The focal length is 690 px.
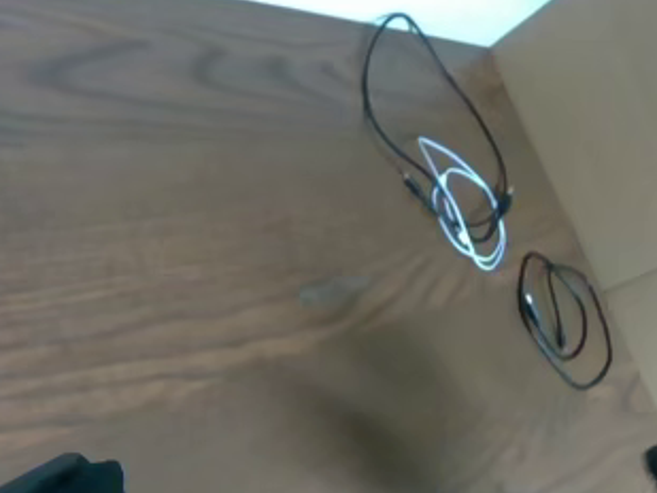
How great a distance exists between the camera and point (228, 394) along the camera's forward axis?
514 millimetres

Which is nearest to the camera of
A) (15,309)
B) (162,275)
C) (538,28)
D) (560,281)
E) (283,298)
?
(15,309)

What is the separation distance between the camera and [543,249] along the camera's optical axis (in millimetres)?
899

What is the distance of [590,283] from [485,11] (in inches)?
16.16

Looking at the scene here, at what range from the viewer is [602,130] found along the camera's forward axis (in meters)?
0.933

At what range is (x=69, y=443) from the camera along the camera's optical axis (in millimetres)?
435

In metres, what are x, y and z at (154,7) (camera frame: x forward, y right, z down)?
(0.627, -0.147, -0.206)

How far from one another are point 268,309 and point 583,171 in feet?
1.955

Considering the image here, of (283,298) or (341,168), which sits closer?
(283,298)

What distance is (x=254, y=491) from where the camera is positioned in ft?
1.618

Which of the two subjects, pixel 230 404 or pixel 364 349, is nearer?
pixel 230 404

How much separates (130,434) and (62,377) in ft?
0.179

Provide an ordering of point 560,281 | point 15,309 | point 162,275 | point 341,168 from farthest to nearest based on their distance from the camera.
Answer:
point 560,281 → point 341,168 → point 162,275 → point 15,309

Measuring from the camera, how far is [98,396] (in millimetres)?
458

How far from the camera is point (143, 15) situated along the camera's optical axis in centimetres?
61.7

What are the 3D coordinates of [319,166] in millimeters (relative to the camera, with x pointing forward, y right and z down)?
(678, -6, -77)

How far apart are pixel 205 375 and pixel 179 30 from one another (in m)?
0.312

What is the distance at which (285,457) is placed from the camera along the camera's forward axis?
20.54 inches

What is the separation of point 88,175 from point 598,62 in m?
0.709

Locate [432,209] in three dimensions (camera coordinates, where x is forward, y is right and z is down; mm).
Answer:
(772, 119, -42)

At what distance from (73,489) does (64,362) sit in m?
0.387

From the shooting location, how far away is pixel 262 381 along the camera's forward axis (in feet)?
1.759

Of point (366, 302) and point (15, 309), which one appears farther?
point (366, 302)
